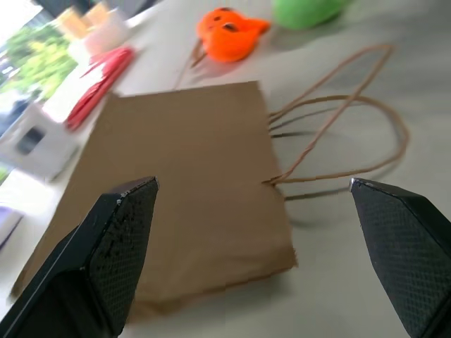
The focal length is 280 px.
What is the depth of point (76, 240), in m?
0.061
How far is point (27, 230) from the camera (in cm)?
39.5
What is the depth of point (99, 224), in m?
0.065
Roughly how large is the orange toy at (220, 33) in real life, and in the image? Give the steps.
True size ≈ 8.1 cm
Edge pixels: (198, 25), (255, 45)
Size in the image = √((255 - 198)² + (45 - 25)²) = 60 px
